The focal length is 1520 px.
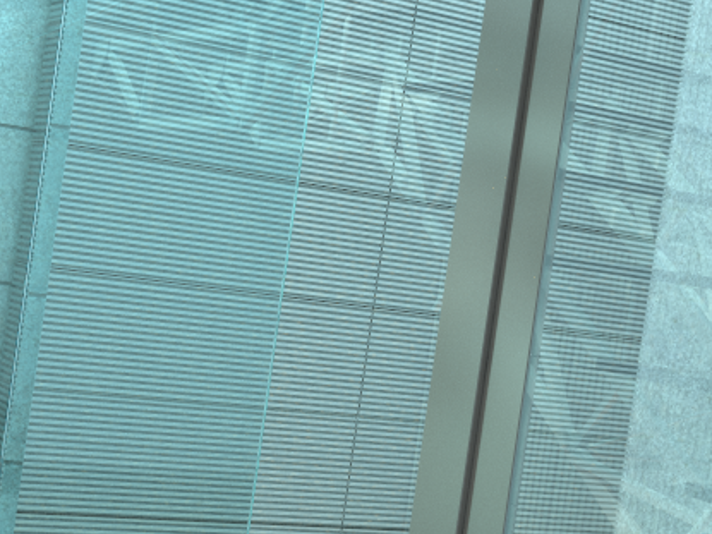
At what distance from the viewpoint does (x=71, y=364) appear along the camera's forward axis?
5.86 feet

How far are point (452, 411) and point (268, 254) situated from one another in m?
0.34

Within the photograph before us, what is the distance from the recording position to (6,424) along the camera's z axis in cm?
195

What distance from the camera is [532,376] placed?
1.06 m

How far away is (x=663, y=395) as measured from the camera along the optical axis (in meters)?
0.95

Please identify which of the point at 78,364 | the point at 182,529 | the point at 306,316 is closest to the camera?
the point at 306,316

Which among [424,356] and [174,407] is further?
[174,407]

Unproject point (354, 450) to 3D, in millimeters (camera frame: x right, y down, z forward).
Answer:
(-2, 149, 1244)

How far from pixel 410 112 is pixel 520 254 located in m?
0.20

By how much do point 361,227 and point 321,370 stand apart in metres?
0.13

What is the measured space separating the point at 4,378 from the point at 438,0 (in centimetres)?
100

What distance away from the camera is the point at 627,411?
98 centimetres

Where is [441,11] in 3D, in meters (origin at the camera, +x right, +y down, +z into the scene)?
(0.07, -0.20, 1.21)

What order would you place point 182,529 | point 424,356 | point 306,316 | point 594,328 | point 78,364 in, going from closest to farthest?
point 594,328, point 424,356, point 306,316, point 182,529, point 78,364

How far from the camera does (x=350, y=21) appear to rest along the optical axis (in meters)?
1.33

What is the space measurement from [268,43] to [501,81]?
40 centimetres

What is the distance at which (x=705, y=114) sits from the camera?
37.4 inches

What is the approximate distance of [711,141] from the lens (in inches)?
37.2

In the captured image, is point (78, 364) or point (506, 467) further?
point (78, 364)

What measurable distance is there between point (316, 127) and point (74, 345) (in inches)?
22.2

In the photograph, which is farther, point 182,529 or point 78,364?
point 78,364

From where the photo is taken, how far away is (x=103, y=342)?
1.71 metres

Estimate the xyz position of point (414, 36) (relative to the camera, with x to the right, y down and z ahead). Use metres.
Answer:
(0.05, -0.19, 1.24)
